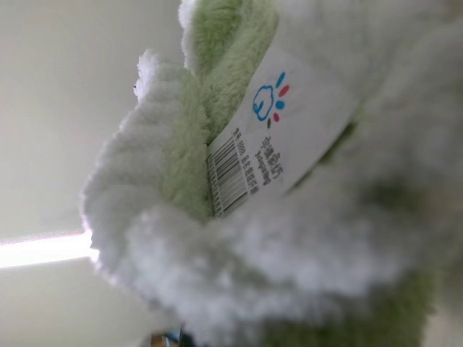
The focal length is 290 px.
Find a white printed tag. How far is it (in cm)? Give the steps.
Location: (282, 148)
Edges: (235, 209), (319, 66)
Apparent size = sqrt((319 - 235)^2 + (209 - 66)^2) = 166 px
Physical size ≈ 5.7 cm
Depth = focal length * physical size / apparent size = 290 * 5.7 / 166 = 10.0 cm
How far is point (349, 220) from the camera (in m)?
0.071
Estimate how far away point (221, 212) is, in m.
0.100
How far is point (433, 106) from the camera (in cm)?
7.0
